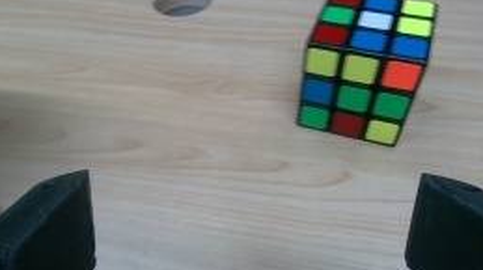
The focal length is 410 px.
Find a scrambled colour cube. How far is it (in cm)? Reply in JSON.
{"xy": [368, 43], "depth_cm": 19.0}
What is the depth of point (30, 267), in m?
0.070
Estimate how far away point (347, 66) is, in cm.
19.4
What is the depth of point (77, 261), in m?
0.090
